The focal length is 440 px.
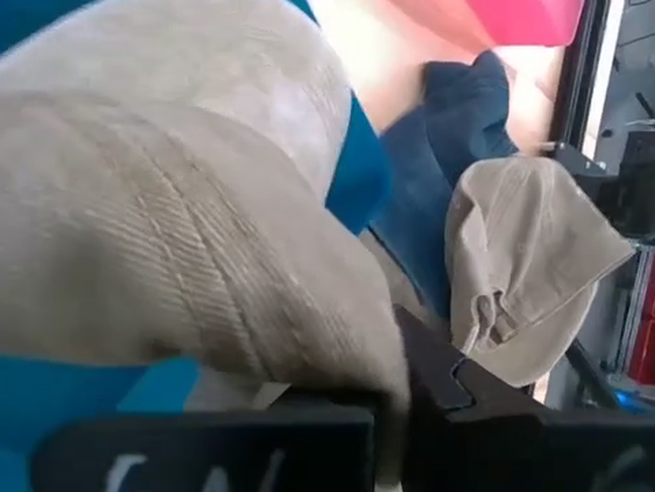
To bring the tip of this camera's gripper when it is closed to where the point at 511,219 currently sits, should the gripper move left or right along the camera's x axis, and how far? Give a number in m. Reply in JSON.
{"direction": "right", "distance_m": 0.126}

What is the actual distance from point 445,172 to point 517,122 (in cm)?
24.7

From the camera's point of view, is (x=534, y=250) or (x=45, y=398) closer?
(x=45, y=398)

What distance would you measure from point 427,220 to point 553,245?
0.390ft

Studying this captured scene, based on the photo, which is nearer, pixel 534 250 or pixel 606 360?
pixel 534 250

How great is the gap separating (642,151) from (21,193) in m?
2.066

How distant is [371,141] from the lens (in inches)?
10.52

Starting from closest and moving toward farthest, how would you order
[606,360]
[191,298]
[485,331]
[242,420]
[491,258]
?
[242,420]
[191,298]
[485,331]
[491,258]
[606,360]

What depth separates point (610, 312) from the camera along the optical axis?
383.9cm

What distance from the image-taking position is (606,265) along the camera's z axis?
349 millimetres

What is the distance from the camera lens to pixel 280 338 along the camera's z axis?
2.49 inches

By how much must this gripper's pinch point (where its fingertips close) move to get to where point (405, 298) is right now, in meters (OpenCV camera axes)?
(0.044, 0.018, 0.211)

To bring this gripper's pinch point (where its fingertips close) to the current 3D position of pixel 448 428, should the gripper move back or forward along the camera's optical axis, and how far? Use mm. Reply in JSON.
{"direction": "back", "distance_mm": 51}

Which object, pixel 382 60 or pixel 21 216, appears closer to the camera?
pixel 21 216

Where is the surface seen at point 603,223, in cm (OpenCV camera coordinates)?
(22.8, -1.9, 35.6)

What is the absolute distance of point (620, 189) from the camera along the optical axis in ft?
1.716

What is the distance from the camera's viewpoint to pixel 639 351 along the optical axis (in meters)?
3.686

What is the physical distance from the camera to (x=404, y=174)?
334mm

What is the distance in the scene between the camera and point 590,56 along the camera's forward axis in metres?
0.602

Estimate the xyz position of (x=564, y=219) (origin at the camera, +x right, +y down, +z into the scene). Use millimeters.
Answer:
(194, -22, 356)

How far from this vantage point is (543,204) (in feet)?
1.092

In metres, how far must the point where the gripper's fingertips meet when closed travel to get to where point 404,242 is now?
0.210

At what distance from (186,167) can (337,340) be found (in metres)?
0.035

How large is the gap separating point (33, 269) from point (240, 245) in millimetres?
34

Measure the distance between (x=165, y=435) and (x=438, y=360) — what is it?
0.051 meters

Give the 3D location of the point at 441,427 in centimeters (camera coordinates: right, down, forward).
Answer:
(1.6, 2.5, 6.0)

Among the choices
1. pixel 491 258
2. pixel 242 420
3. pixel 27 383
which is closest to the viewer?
pixel 242 420
